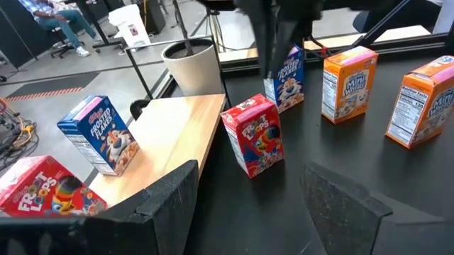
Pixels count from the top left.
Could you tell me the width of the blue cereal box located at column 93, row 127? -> about 8.0 cm
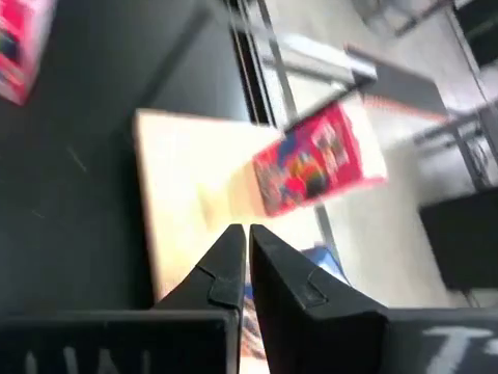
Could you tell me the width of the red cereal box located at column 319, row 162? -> about 7.5 cm
